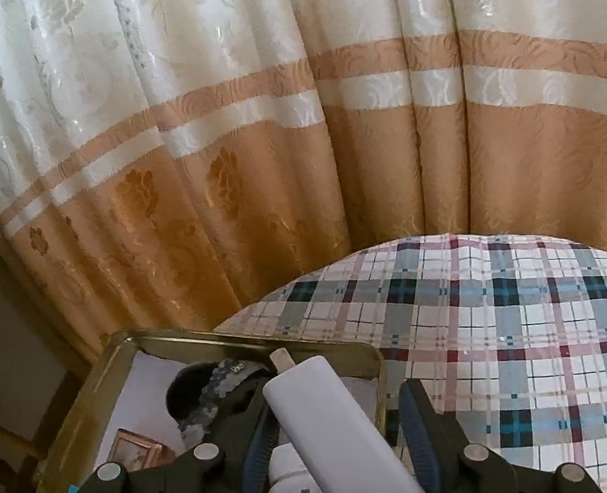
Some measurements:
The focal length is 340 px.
Q: Tell me the distance between the plaid cloth at (554,389) and the curtain at (335,142). In millimetres, please. Just the number.
A: 296
Q: Which is closer to where the photo was taken from, the white flat bottle at (340,443) or the curtain at (335,142)?
A: white flat bottle
Q: Give me the direct distance from the point at (304,158) to the point at (544,262). In millimetres, please. Just the number.
A: 245
Q: Distance of the point at (379,241) relative to the white flat bottle at (340,443), in millimetres? Just the number.
A: 319
Q: How far is the plaid cloth at (554,389) from where the picture was taken, in millimetres? Just the number.
A: 151
